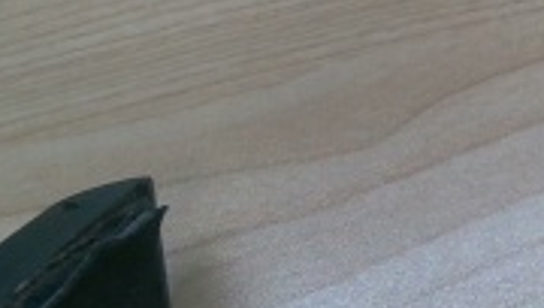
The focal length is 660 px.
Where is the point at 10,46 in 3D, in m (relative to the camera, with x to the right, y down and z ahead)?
(-0.047, -0.020, 0.134)

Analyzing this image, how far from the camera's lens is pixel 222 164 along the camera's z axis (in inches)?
4.46

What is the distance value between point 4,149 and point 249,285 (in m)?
0.05

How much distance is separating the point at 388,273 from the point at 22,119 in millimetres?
70

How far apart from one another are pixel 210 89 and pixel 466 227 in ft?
0.17

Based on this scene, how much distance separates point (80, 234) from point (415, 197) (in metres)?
0.05

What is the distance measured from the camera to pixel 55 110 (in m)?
0.12

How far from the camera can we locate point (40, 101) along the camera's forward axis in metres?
0.13

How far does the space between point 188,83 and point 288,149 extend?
0.91 inches

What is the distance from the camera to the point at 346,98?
11.4 centimetres

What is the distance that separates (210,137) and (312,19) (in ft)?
0.10

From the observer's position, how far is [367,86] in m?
0.11

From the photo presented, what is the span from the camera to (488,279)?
9.5 centimetres

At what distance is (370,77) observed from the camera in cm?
11.5

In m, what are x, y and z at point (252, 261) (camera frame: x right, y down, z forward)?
(-0.003, 0.017, 0.104)

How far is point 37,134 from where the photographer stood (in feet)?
0.41

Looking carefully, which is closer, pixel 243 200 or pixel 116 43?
pixel 243 200

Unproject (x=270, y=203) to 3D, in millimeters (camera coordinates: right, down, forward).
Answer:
(0, 8, 108)

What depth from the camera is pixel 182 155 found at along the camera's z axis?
0.12 meters
